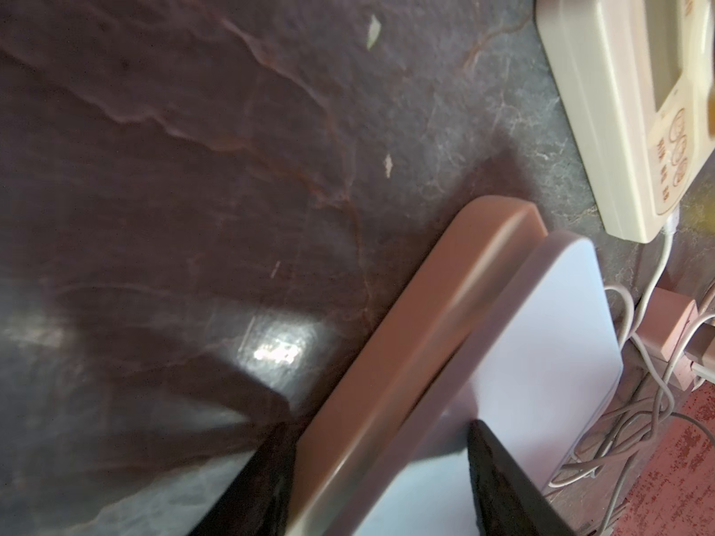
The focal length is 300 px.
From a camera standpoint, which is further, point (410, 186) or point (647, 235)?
point (647, 235)

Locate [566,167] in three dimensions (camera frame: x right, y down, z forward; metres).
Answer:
(0.090, -0.041, 0.123)

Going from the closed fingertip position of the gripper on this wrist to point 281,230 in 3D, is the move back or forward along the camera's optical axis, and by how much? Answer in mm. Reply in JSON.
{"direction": "back", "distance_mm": 17}

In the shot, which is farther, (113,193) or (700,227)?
(700,227)

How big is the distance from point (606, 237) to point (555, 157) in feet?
0.261

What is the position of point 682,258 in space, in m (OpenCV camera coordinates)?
(0.286, -0.008, 0.243)

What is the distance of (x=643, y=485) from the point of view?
0.632 metres

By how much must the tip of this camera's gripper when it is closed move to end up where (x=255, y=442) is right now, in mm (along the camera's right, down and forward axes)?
(-39, 1, 2)

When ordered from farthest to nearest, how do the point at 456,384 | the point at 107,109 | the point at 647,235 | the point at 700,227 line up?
the point at 700,227
the point at 647,235
the point at 456,384
the point at 107,109

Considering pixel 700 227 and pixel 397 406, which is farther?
pixel 700 227

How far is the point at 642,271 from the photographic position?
0.682 ft

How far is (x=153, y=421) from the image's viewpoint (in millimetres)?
80

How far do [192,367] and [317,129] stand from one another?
64mm

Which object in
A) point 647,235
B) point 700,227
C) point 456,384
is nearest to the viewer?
point 456,384

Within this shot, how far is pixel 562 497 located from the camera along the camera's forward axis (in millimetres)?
327

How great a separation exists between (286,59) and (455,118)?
0.167ft

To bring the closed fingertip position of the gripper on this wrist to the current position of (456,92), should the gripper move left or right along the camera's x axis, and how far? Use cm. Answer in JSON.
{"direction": "right", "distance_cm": 2.2}

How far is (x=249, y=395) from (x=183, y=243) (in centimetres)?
4.6

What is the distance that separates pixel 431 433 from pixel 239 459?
0.196 feet

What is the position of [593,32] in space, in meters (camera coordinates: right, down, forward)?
(0.067, -0.063, 0.080)

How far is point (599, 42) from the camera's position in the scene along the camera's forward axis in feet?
0.267

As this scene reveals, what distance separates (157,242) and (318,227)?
3.5cm

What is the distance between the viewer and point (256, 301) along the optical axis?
0.081 metres

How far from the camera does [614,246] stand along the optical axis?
17.0 centimetres

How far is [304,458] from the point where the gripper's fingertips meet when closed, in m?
0.024

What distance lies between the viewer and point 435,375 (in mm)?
90

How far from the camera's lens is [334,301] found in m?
0.092
